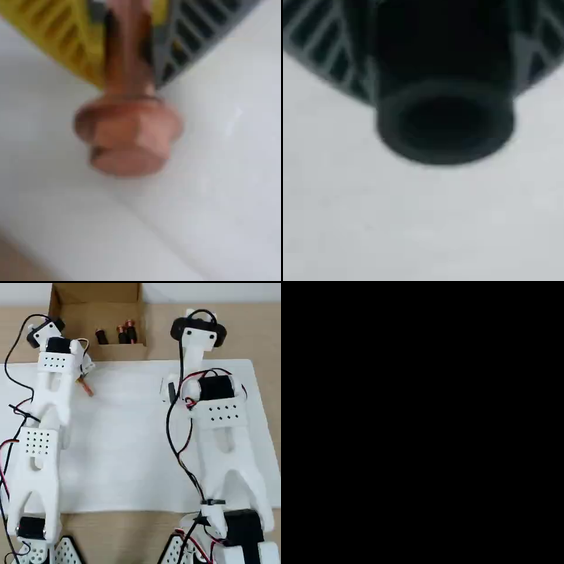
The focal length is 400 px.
Q: Quick check: how far is the spot at <460, 47> from the sleeve located at <445, 117>? I need it in millimetres. Number only.
A: 16
Q: In three-dimensional space, how far apart are the spot at <453, 126> and the spot at <504, 27>? I need it in millimetres. Number only.
A: 21
Q: What depth does the camera see the sleeve located at <445, 117> at? I need it in millimetres. Number only.
A: 84
